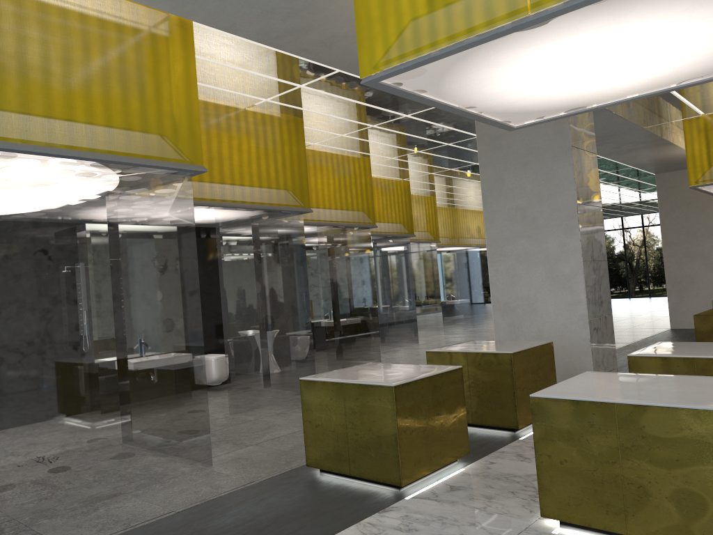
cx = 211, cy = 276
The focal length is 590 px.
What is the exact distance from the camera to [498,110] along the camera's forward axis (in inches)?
275

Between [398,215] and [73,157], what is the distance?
16.5m

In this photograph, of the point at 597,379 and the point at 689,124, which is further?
the point at 689,124

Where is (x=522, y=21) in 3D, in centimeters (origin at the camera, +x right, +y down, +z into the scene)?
(240, -196, 458)

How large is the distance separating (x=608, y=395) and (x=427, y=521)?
191 centimetres

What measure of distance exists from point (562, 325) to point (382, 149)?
741cm

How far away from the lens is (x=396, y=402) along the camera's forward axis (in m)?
6.20

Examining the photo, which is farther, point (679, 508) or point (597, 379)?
point (597, 379)

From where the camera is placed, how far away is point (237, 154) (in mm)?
11399

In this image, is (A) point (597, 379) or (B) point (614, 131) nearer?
(A) point (597, 379)

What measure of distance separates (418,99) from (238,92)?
5.23 meters

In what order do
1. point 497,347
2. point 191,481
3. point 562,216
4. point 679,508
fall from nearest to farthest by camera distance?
point 679,508 < point 191,481 < point 497,347 < point 562,216

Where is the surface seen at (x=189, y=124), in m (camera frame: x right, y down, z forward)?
(-0.29, -1.99, 7.78)

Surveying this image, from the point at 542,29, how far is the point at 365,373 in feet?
13.2

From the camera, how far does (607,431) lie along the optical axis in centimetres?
476

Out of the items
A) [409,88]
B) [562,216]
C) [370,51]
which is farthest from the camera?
[562,216]

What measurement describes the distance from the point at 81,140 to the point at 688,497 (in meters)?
6.34

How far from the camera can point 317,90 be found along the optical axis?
11.2 metres

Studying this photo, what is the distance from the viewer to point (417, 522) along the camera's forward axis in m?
5.47

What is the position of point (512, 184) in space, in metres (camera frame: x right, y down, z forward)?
(5.59, -1.70, 11.03)

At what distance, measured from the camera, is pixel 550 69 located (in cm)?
571

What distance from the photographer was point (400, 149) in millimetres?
16428

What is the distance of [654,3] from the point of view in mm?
4426
